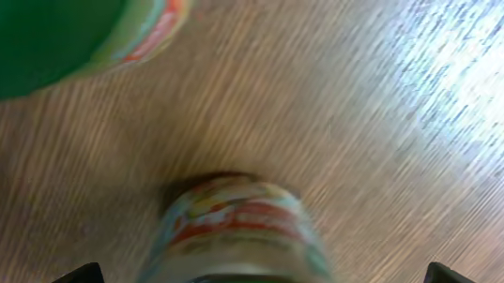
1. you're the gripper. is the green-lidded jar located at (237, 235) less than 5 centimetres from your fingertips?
Yes.
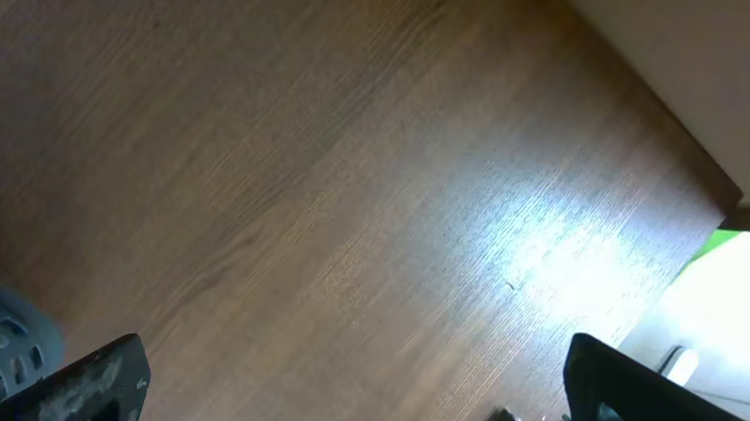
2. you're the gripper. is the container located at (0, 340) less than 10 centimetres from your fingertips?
No.
